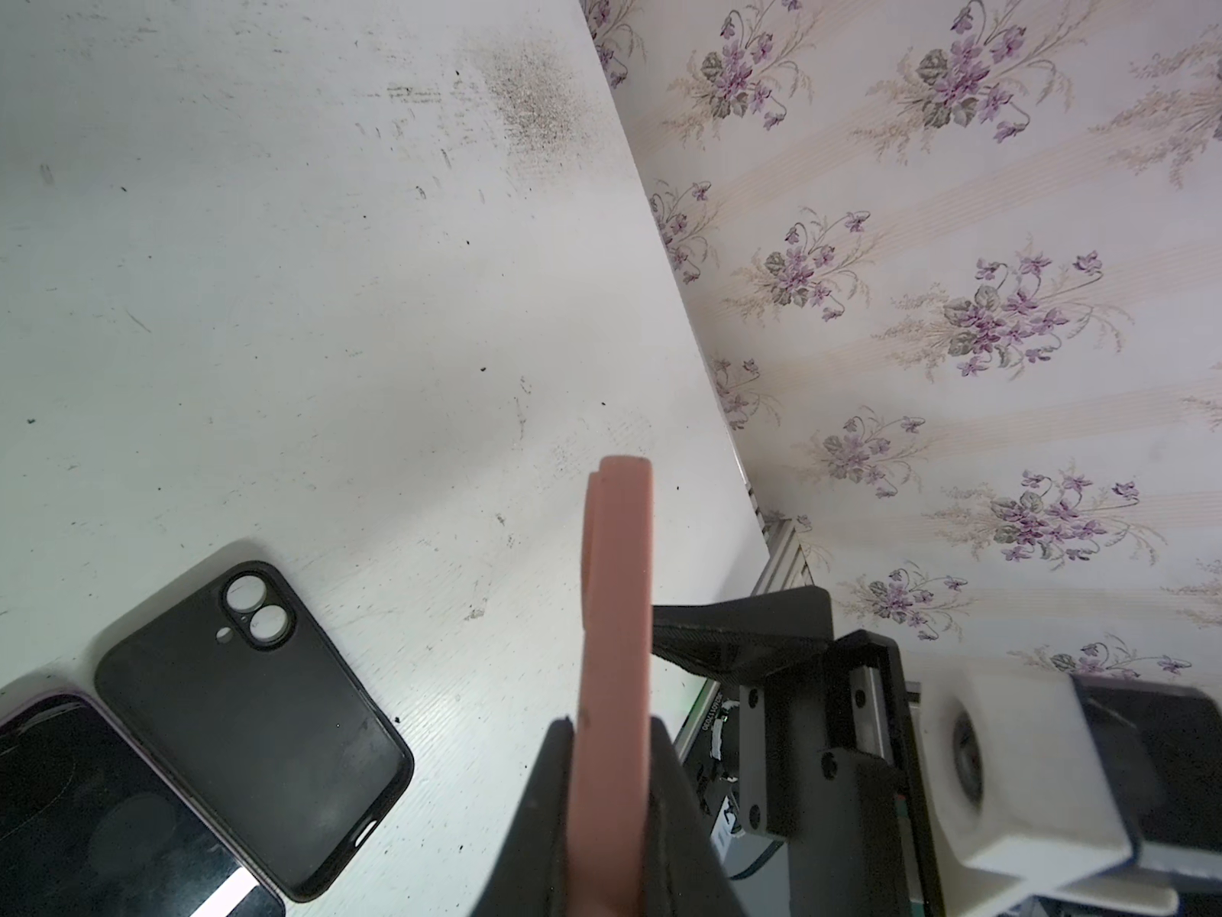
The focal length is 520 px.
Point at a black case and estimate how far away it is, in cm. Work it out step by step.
Location: (263, 724)
Edge pixels: (168, 611), (366, 834)
Apparent span = √((366 - 168)² + (834 - 611)²) = 298 px
Actual span ≈ 14.9 cm
Distance from the camera = focal length × actual span / apparent span = 520 × 14.9 / 298 = 26.0 cm
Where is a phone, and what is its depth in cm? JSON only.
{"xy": [44, 823], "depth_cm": 19.3}
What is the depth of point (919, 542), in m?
0.68
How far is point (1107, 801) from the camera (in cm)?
9.1
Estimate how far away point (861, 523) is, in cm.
71.2
